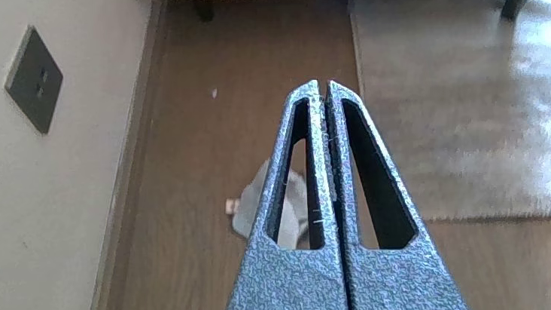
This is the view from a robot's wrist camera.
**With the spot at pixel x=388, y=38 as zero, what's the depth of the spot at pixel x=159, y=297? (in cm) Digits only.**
-23.9

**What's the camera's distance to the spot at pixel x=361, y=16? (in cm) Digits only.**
102.7

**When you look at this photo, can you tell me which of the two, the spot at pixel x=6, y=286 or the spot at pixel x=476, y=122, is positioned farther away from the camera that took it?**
spot at pixel x=476, y=122

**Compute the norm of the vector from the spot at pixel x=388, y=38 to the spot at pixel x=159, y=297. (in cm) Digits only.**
65.4

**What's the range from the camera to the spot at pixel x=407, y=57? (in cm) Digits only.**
96.7

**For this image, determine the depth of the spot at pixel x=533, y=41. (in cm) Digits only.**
97.9

